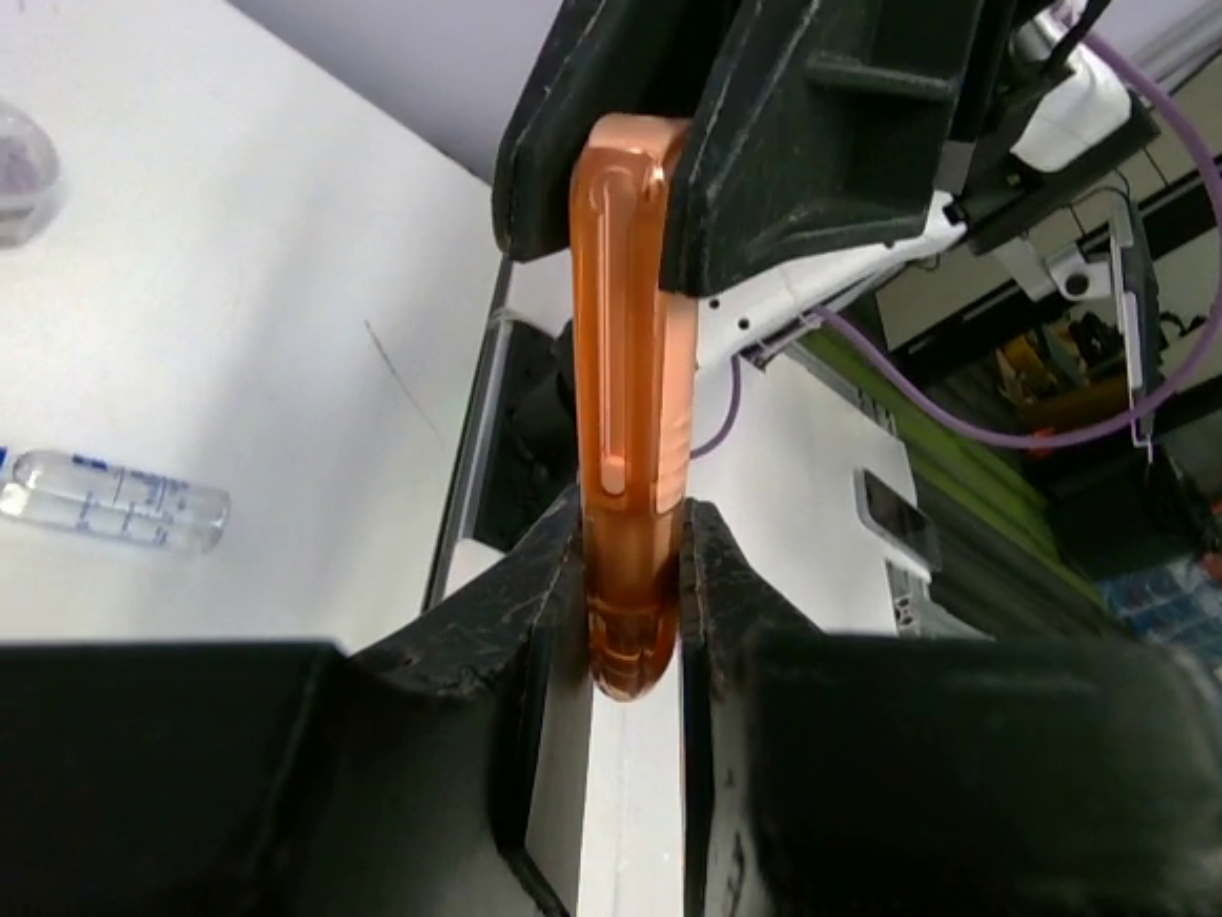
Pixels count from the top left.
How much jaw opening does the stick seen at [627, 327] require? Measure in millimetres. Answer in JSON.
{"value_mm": 14}

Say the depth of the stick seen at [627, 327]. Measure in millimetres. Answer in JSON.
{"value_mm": 94}

